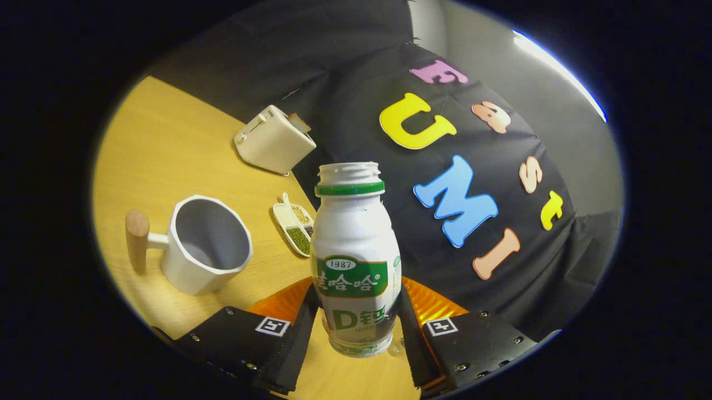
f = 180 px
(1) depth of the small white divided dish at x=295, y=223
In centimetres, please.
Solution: 45.0
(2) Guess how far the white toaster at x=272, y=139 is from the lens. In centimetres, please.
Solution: 46.2
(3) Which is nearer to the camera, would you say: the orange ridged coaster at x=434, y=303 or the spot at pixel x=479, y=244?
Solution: orange ridged coaster at x=434, y=303
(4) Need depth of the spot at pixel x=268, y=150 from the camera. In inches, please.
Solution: 19.3
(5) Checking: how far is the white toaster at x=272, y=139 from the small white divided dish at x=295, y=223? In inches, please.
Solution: 11.5
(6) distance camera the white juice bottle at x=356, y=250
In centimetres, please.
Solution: 8.7
